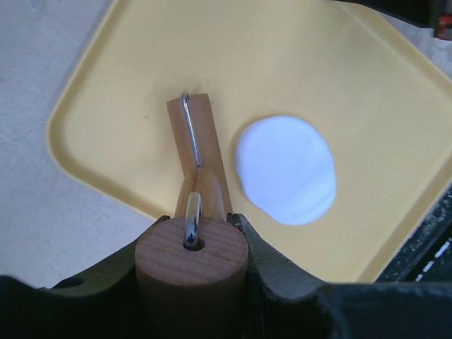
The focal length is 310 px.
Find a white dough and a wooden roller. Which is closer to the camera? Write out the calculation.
White dough: at (284, 160), depth ≈ 25.0 cm
Wooden roller: at (190, 277), depth ≈ 7.8 cm
Comparison: 7.8 < 25.0
Answer: wooden roller
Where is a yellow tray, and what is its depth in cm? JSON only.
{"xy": [286, 52], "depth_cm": 23.7}
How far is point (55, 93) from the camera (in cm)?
22.0
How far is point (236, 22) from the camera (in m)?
0.225
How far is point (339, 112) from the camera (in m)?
0.256
